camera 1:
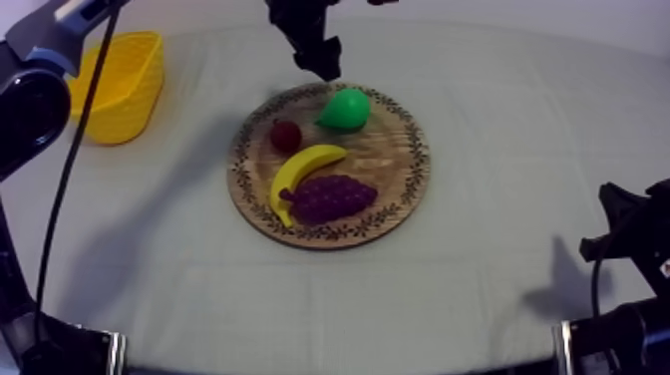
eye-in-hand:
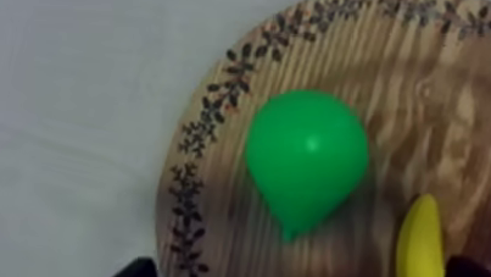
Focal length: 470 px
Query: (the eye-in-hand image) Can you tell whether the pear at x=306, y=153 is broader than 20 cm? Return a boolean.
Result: False
